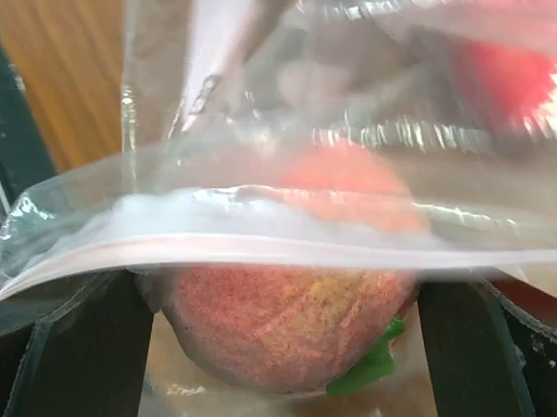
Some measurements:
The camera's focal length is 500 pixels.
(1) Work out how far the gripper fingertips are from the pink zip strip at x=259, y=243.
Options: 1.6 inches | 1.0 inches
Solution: 1.6 inches
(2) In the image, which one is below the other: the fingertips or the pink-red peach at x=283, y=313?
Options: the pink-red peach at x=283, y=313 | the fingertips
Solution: the pink-red peach at x=283, y=313
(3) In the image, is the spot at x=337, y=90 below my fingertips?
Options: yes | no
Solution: no
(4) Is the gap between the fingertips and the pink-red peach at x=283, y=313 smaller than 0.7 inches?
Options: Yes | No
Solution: No
